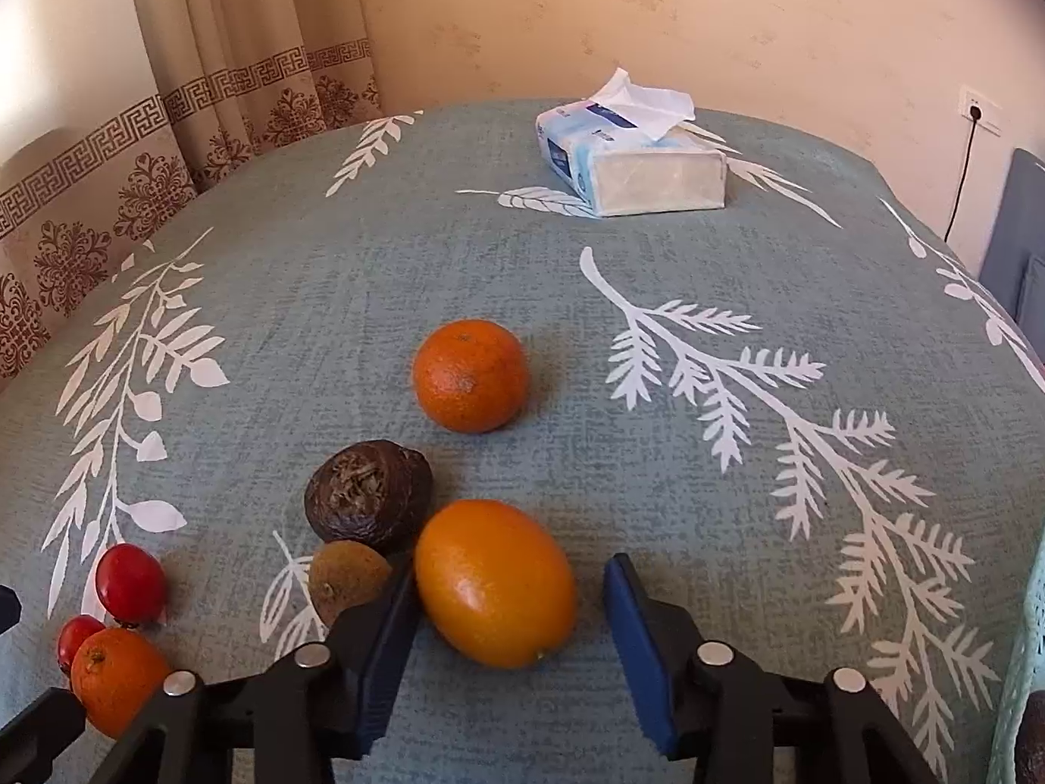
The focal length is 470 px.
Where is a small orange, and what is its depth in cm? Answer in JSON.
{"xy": [495, 581], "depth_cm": 10.1}
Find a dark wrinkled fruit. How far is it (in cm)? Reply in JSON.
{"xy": [369, 495], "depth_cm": 12.8}
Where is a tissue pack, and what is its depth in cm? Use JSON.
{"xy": [596, 149], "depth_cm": 21.8}
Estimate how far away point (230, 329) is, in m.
0.229
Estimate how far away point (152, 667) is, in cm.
10.1
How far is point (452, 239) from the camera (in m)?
0.249
